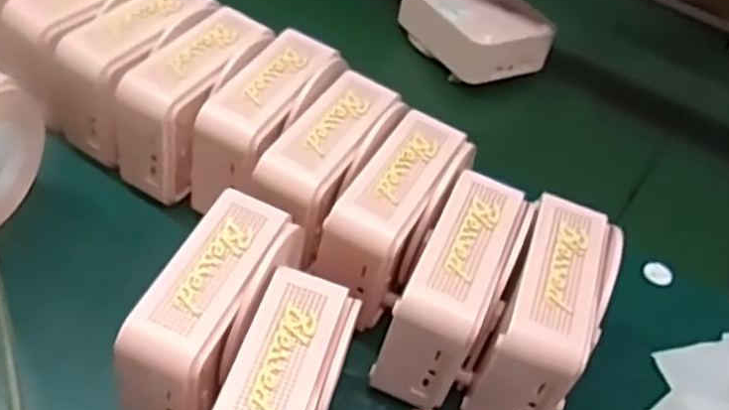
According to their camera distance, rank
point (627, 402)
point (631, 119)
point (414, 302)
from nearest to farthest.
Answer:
1. point (414, 302)
2. point (627, 402)
3. point (631, 119)

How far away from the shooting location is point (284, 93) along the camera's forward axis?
523 millimetres

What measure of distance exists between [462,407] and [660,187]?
315 millimetres

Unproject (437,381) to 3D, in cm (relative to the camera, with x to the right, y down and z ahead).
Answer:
(4.2, 10.2, 45.4)

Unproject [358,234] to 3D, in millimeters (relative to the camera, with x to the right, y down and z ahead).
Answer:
(-4, 18, 456)

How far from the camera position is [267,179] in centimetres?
47.8

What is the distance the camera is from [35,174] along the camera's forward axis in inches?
21.13

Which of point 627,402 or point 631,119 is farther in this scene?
point 631,119

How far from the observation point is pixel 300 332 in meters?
0.39

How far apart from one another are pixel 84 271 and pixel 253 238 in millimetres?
182

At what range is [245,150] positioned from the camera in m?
0.50

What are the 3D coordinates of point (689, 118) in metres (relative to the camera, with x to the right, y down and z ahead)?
(0.306, -0.080, 0.777)

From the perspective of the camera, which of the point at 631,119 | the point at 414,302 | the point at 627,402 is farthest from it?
the point at 631,119

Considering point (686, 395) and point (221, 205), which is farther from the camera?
point (686, 395)

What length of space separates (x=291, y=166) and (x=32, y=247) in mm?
205

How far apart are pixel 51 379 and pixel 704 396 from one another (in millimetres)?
429

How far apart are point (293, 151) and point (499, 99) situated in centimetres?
32.2

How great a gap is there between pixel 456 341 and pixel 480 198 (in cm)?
9.7

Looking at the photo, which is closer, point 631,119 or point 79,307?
point 79,307

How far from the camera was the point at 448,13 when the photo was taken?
72.4 cm

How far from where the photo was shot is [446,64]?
73.6 cm

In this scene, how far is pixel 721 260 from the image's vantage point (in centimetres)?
62.9

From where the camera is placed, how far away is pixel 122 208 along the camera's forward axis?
0.57 m
